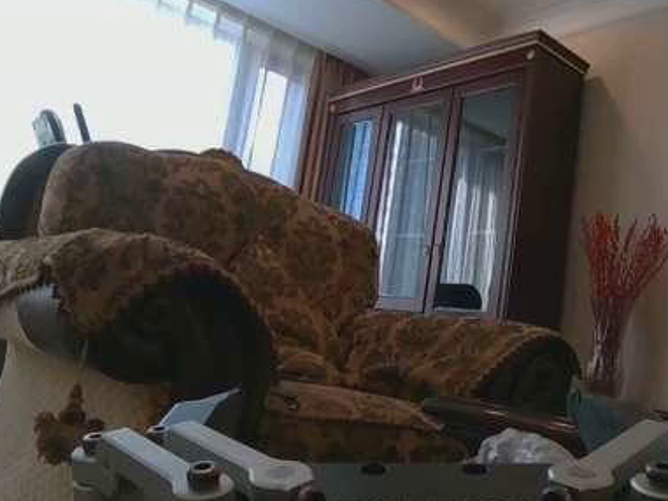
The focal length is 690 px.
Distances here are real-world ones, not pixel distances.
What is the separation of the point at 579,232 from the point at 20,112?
266.5 centimetres

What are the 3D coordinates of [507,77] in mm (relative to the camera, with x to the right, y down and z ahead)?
(800, -797, 3116)

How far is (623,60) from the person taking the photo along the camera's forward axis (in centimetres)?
312.8

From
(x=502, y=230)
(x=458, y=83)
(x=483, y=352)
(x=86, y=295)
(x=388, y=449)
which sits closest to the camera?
(x=86, y=295)

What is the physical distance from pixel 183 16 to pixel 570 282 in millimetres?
2483

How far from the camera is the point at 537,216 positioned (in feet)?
9.846

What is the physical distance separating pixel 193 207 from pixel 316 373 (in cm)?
51.4

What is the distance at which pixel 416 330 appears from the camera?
1786 millimetres

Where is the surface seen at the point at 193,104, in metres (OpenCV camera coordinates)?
(-0.772, -0.810, 3.837)

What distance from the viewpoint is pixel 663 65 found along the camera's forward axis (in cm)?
295.4

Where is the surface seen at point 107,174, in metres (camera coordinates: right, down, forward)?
(-0.515, -0.175, 1.596)

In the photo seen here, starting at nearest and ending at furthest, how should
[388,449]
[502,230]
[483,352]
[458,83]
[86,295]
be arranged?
[86,295], [388,449], [483,352], [502,230], [458,83]

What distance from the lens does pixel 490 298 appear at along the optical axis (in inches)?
116.05

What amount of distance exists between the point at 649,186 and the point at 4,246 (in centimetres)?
251.1

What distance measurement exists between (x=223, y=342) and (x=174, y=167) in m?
0.779

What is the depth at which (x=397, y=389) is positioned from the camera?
5.382 ft

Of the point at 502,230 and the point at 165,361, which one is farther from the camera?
the point at 502,230

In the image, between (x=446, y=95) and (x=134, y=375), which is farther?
(x=446, y=95)

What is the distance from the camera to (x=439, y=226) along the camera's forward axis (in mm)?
3248

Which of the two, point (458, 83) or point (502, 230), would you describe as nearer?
point (502, 230)

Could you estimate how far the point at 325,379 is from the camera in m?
1.599

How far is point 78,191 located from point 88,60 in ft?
7.218

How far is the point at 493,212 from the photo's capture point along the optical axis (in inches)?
120.75
